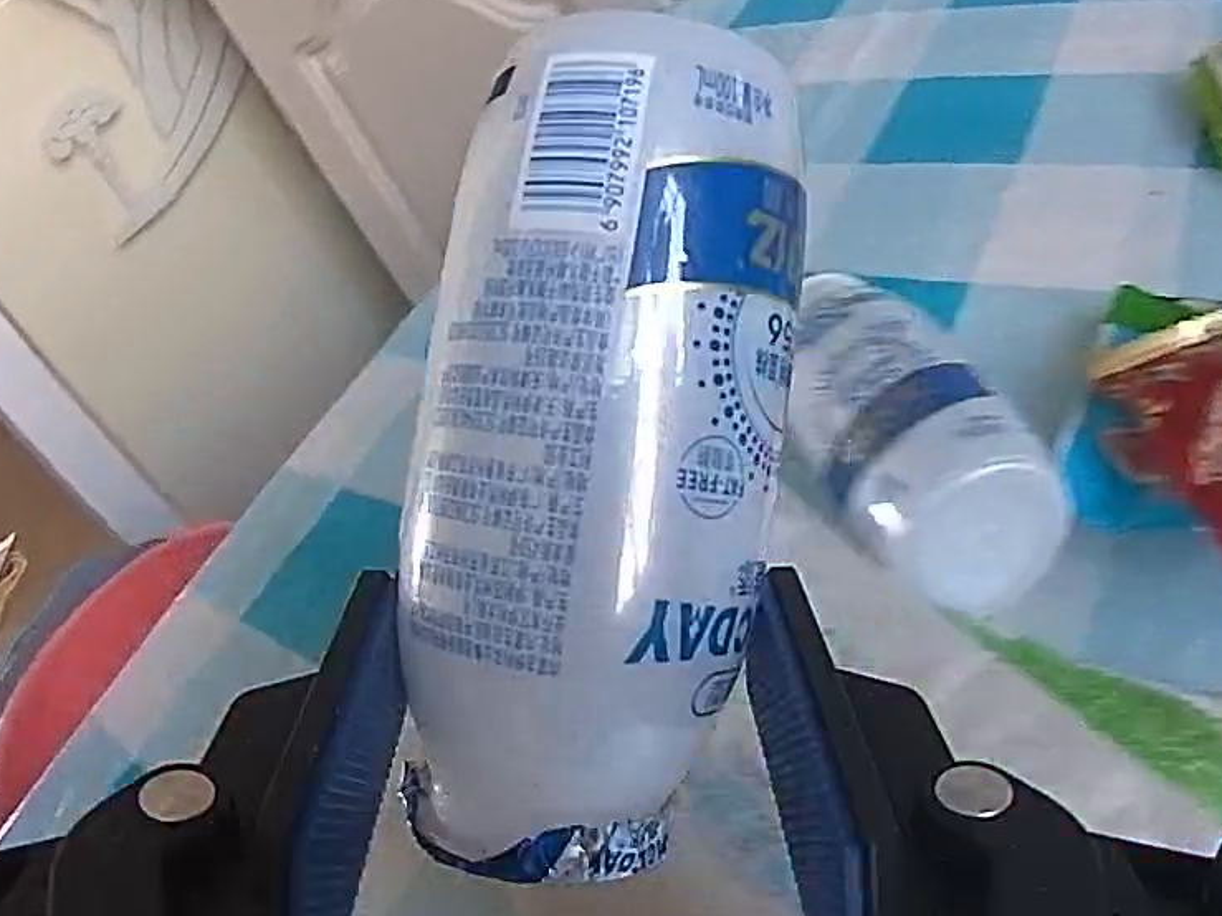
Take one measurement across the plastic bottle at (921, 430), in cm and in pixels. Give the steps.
Physical size ≈ 3.7 cm
Edges: (836, 513), (976, 378)
Size in the image = √((976 − 836)² + (513 − 378)²) = 194 px
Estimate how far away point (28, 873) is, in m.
0.068
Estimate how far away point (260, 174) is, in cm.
88.0
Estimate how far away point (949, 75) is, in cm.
35.4
